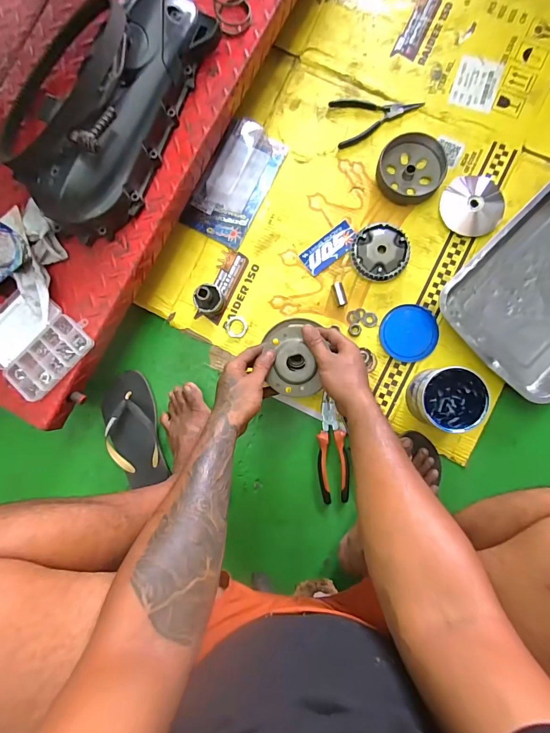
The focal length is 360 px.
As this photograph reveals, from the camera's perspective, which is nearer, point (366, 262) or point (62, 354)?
point (62, 354)

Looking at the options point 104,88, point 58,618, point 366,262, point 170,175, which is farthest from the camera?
point 366,262

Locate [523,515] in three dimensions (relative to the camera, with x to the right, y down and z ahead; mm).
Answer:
(223, 134, 327)

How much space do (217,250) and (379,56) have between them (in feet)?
1.63

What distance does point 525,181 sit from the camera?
662 millimetres

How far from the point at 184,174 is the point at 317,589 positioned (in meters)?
0.66

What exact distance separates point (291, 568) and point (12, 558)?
0.47 meters

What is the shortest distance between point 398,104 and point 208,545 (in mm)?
817

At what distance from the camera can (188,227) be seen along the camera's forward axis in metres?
0.70

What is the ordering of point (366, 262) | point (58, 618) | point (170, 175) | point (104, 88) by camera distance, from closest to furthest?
point (58, 618)
point (104, 88)
point (170, 175)
point (366, 262)

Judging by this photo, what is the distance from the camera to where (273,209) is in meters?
0.70

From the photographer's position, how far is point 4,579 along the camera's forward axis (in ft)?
0.95

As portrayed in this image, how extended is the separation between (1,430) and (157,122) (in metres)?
0.65

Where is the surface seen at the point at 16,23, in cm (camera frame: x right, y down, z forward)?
(-43.7, -57.9, 61.5)

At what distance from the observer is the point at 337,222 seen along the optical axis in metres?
0.69

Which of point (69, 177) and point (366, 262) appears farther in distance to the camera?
point (366, 262)

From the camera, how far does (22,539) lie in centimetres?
33.3

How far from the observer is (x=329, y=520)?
0.66 m

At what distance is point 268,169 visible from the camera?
70.7 centimetres

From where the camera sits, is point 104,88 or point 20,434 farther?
point 20,434

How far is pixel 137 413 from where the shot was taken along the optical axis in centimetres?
65.8

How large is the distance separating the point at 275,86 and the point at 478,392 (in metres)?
0.69

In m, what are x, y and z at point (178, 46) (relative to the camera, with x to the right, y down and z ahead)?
(-0.141, -0.468, 0.531)
